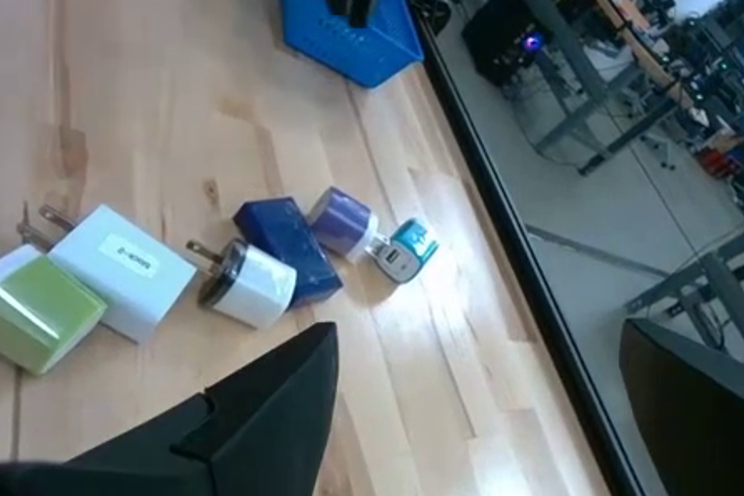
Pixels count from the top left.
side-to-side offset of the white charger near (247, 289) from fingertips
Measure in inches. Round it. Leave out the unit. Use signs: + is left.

4

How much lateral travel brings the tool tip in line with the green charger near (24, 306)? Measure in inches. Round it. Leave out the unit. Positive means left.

6

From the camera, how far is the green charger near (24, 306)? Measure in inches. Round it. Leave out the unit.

7

